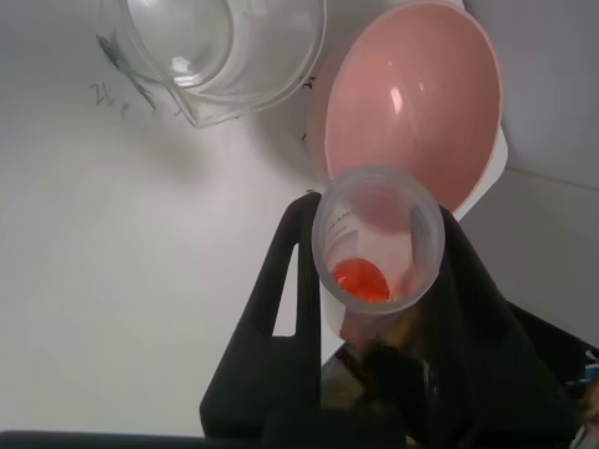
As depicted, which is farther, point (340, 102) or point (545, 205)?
point (545, 205)

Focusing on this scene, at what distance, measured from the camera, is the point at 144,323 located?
290 mm

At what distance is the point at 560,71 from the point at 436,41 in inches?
4.78

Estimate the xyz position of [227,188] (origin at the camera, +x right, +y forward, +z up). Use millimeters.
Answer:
(-49, 286, 25)

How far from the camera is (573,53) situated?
0.29 m

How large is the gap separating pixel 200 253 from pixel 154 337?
6.9 centimetres

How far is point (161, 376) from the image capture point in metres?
0.31

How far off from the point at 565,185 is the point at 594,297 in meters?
0.20

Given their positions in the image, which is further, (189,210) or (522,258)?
(522,258)

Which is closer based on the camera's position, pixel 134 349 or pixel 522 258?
pixel 134 349

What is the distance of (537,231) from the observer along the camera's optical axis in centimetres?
48.5

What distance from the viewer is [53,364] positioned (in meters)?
0.27

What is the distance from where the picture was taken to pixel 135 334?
0.29 metres

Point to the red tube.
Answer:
(374, 255)

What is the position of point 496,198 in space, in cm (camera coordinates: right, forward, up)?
(25.5, 50.5, 3.3)

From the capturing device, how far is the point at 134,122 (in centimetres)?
24.7

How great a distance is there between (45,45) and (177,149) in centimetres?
8.2

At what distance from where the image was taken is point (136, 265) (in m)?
0.27
